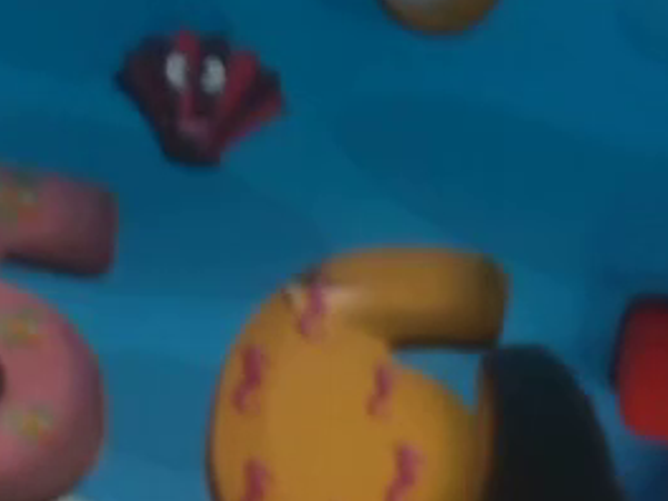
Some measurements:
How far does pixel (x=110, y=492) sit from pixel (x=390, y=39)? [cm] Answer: Close to 5.8 centimetres.
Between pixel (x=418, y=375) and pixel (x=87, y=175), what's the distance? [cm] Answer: Approximately 3.9 centimetres.
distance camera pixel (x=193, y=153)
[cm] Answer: Roughly 15.3 centimetres.
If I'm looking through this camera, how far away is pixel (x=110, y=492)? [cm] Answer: 16.4 centimetres or so.
